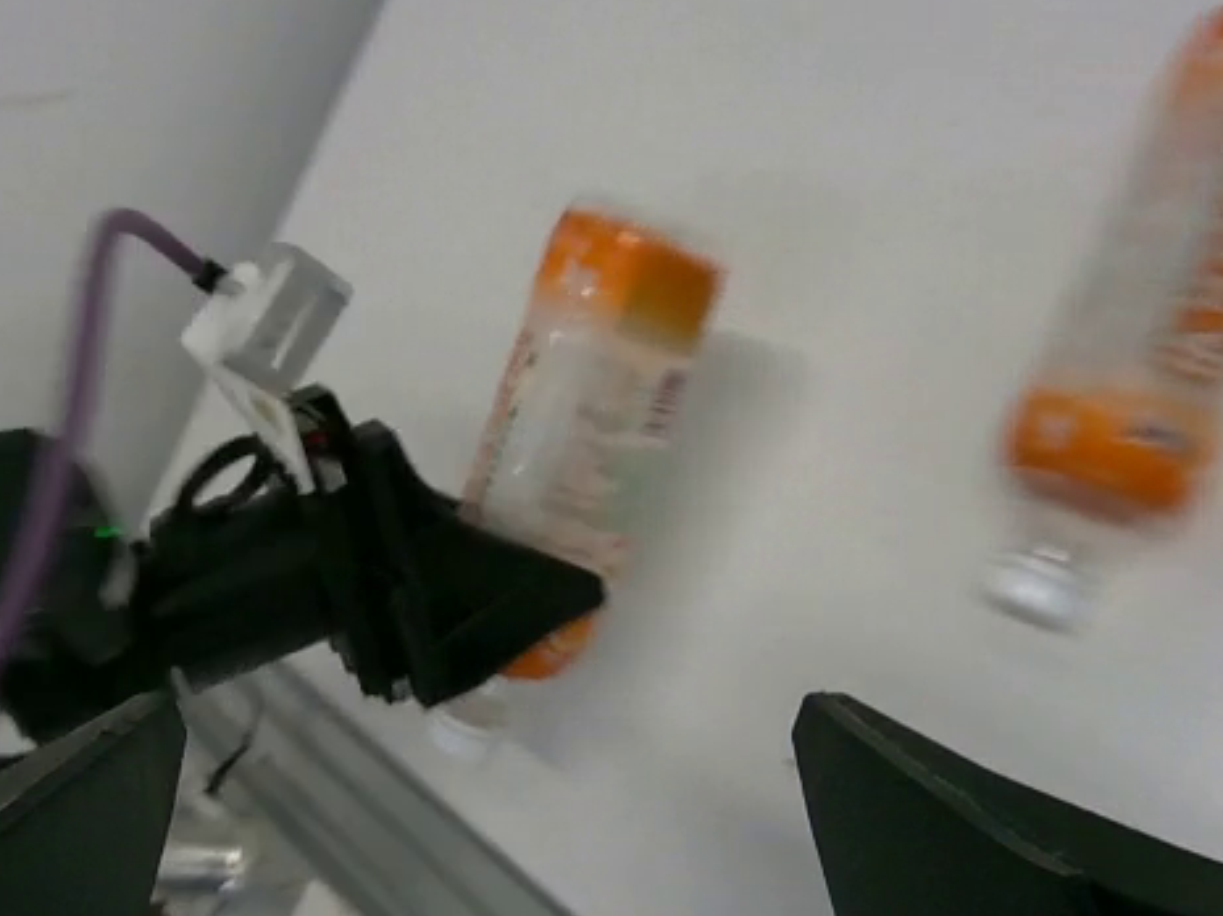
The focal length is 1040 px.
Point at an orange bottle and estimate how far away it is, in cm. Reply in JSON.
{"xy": [1113, 430], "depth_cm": 34.0}
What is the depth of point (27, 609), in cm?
28.0
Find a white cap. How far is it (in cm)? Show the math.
Location: (1032, 585)
Edges: (993, 565), (1088, 603)
Apparent size = sqrt((1088 - 993)**2 + (603 - 565)**2) = 102 px
True size ~ 3.5 cm
Depth = focal length * true size / apparent size = 1040 * 3.5 / 102 = 35.7 cm
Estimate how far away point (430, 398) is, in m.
0.639
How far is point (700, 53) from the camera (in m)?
0.571
